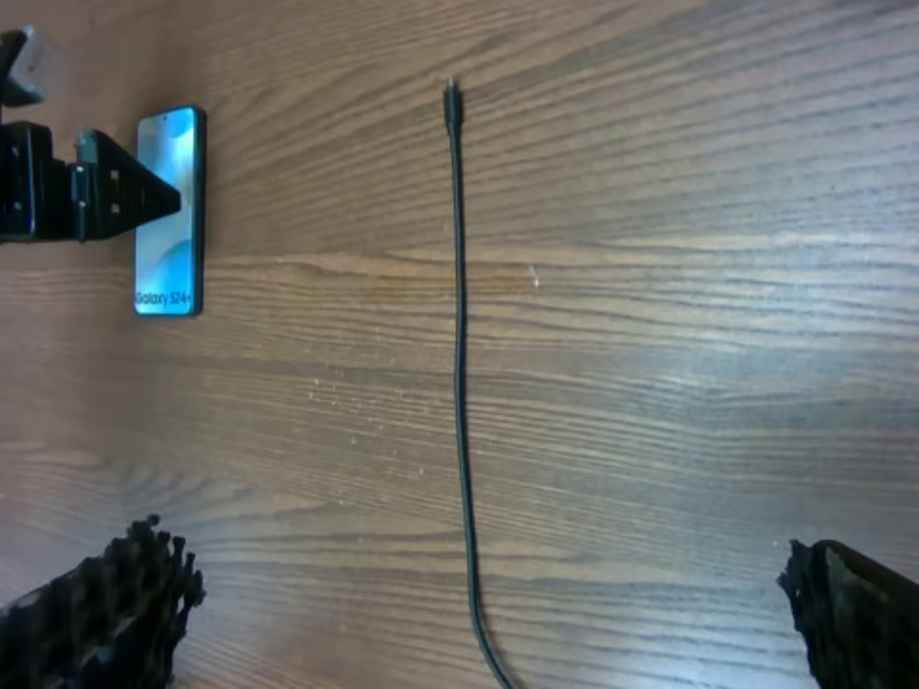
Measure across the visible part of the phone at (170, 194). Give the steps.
Real span ~ 15.6 cm
Edges: (168, 315), (172, 110)
Span in pixels = sqrt((172 - 168)**2 + (315 - 110)**2) = 205 px
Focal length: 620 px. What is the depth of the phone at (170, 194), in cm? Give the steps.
Distance = focal length * real span / span in pixels = 620 * 15.6 / 205 = 47.2 cm
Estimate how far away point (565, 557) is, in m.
0.331
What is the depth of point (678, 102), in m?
0.303
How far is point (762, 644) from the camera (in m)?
0.285
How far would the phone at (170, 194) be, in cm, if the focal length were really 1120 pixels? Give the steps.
Distance = focal length * real span / span in pixels = 1120 * 15.6 / 205 = 85.2 cm
